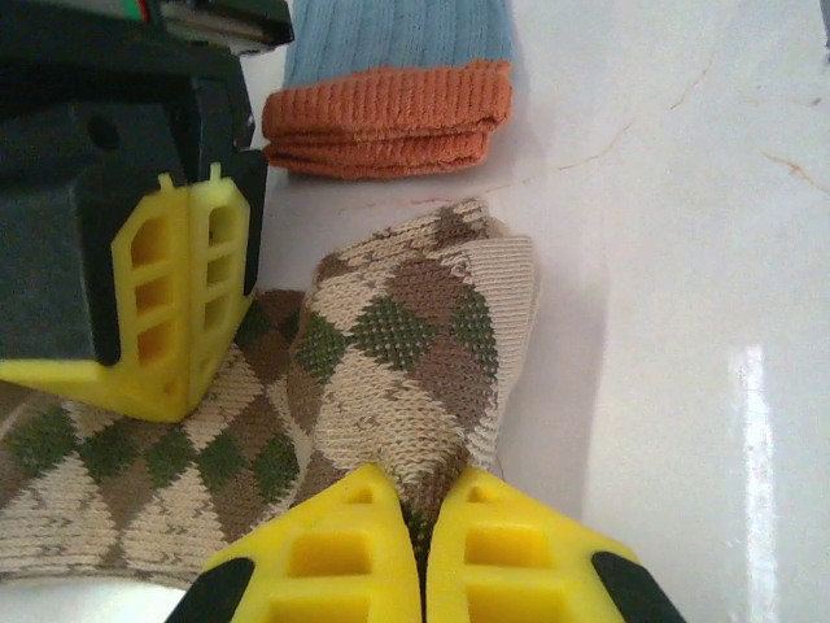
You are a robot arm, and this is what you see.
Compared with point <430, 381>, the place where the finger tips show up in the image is lower.
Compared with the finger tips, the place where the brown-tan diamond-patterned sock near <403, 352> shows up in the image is higher.
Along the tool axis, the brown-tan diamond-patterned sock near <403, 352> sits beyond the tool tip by 1.2 centimeters.
